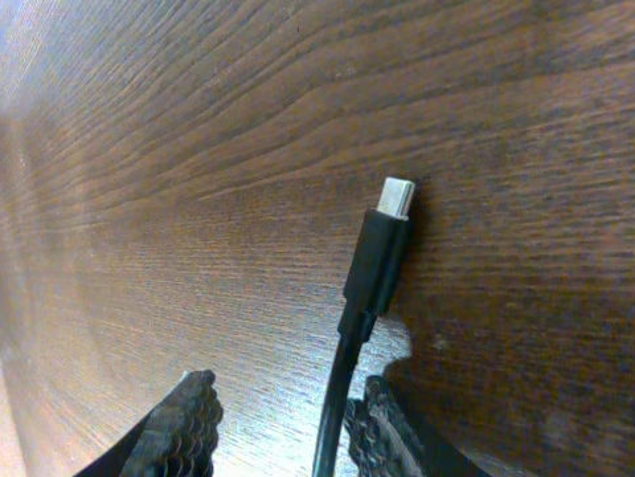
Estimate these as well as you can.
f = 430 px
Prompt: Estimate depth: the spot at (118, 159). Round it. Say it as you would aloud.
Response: eighteen centimetres

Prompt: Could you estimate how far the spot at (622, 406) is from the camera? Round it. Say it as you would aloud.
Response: seven centimetres

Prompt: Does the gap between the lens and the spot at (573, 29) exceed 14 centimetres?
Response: no

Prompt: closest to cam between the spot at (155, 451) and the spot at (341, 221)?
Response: the spot at (155, 451)

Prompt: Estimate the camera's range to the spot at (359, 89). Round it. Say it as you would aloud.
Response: nine centimetres

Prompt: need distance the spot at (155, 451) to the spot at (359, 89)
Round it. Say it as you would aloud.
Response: eight centimetres

